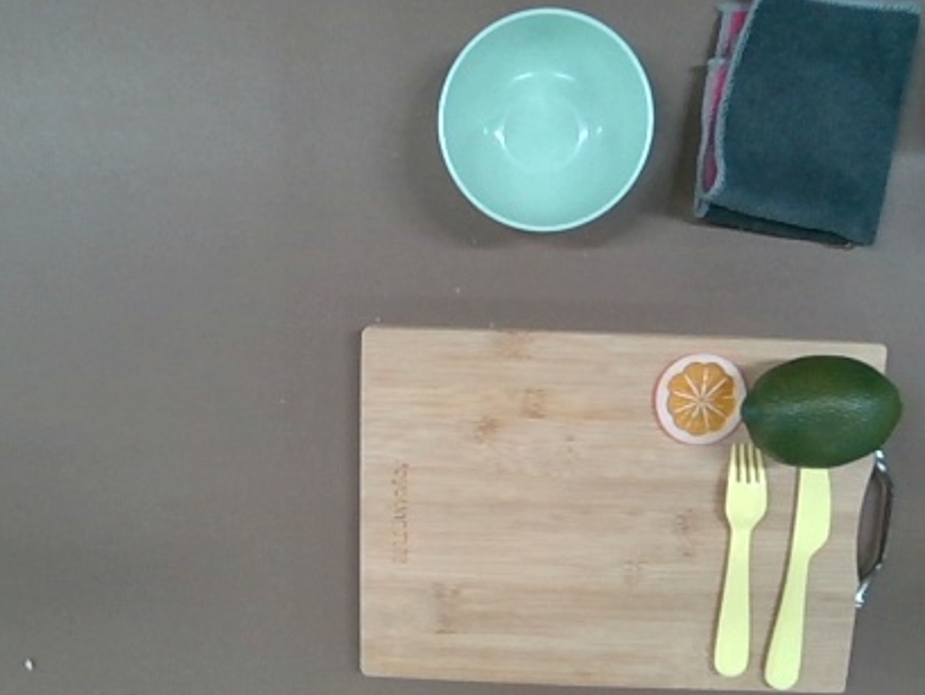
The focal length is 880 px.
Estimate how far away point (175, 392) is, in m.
0.577
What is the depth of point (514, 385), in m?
0.553
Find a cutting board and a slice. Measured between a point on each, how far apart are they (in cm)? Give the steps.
Cutting board: pixel (543, 537), depth ≈ 57.1 cm
Slice: pixel (699, 390), depth ≈ 54.5 cm
Gap in the image plane ≈ 13.4 cm
Depth gap = 57.1 - 54.5 = 2.6 cm
Distance = √(gap in the image plane² + depth gap²) = √(13.4² + 2.6²) = 13.6 cm
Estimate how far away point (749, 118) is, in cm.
51.0
